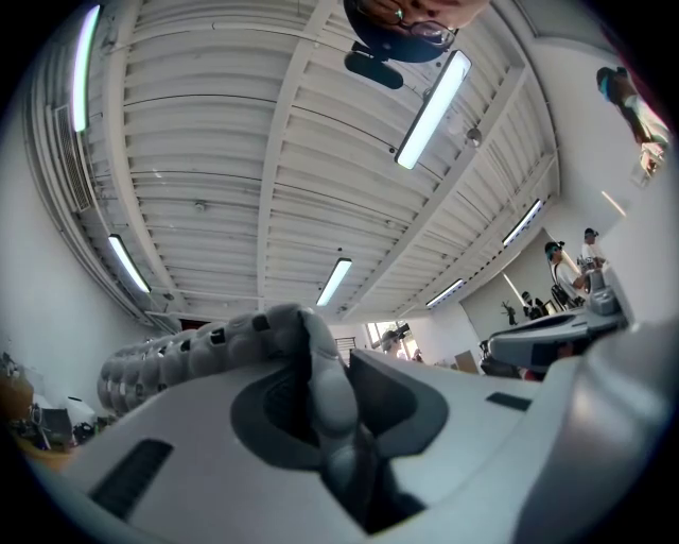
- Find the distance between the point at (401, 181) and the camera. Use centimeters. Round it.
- 163 cm
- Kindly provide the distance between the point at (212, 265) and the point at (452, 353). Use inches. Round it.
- 259 in
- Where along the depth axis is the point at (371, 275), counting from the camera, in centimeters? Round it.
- 290 cm
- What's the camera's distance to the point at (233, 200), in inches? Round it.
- 57 in
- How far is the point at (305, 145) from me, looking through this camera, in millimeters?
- 1210 mm
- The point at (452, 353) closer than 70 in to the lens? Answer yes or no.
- No
